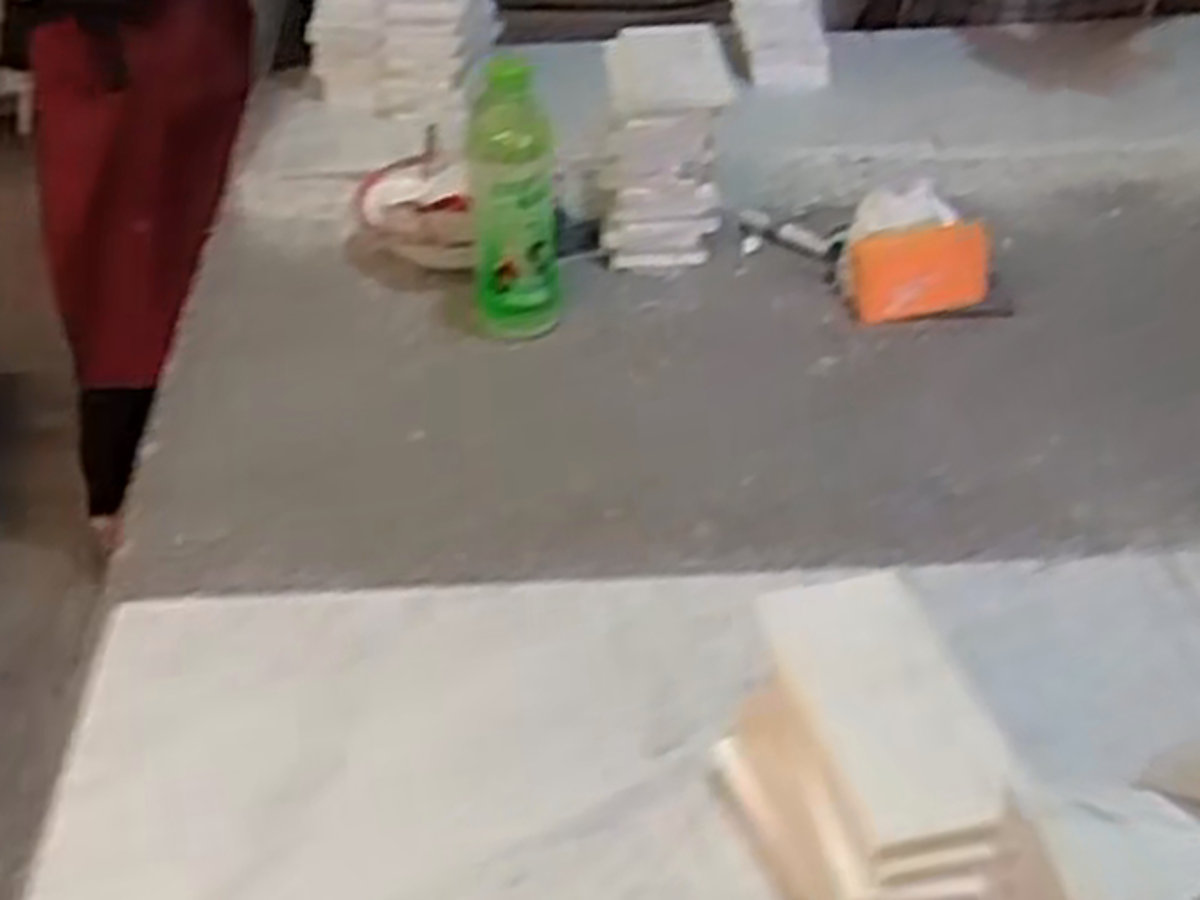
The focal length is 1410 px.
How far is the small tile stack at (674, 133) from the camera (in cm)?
116.3
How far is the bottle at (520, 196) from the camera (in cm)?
102.3
